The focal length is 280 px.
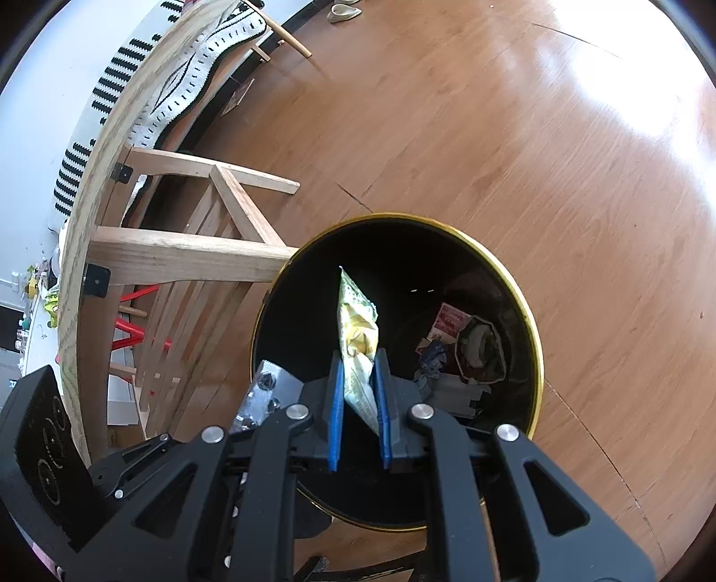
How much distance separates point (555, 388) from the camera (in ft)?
1.053

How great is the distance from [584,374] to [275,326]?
438mm

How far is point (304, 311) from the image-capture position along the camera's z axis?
287 millimetres

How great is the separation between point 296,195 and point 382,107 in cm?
32.9

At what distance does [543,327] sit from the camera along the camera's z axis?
0.350 m

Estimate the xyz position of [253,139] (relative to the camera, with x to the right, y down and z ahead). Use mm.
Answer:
(-430, -617, 918)

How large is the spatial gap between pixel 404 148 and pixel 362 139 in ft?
0.423

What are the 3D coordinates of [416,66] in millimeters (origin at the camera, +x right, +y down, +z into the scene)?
(160, -639, 566)

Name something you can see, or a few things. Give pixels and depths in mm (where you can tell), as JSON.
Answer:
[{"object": "red-and-white paper scrap", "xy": [449, 320]}, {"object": "dark wad", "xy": [481, 347]}, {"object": "yellow-green snack wrapper", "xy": [358, 340], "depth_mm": 123}, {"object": "glossy wooden floor", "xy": [492, 134], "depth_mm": 437}]

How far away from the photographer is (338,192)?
23.81 inches

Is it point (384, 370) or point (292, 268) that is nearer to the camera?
point (384, 370)

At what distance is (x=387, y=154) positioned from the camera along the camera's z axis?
55.5 centimetres

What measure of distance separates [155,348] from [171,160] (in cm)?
42.7

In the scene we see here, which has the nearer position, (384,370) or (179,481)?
(179,481)

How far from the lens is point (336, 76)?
0.737 metres

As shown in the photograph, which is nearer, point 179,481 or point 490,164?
point 179,481

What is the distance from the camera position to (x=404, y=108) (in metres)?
0.558

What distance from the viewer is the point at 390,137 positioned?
0.561 metres
